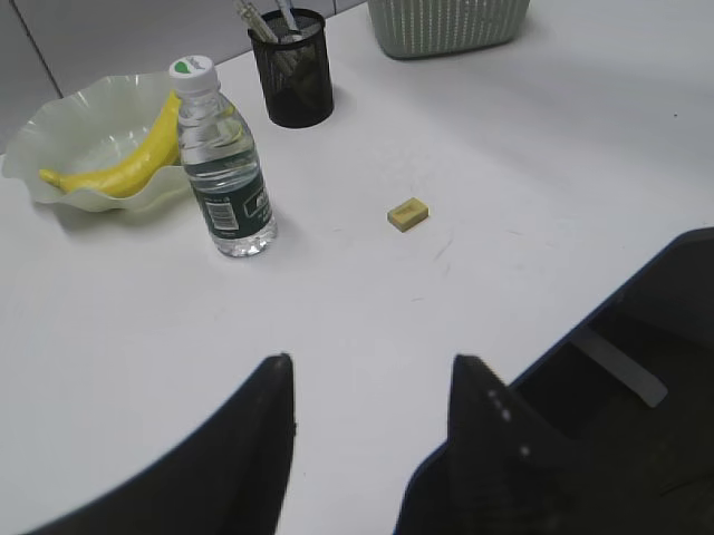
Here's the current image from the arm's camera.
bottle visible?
yes
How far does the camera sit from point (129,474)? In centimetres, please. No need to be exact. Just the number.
36
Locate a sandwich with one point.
sandwich not found
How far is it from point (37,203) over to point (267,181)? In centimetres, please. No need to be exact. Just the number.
23
